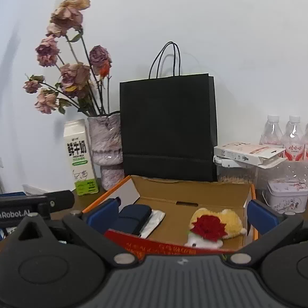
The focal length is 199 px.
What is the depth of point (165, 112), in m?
0.472
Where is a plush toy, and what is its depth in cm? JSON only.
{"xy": [230, 221], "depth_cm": 35.1}
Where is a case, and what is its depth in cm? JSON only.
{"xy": [132, 216], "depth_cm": 39.2}
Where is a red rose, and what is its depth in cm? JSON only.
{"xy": [208, 227], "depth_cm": 30.0}
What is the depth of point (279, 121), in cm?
49.8
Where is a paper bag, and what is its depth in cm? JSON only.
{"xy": [169, 127], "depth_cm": 47.7}
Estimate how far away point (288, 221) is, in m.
0.077
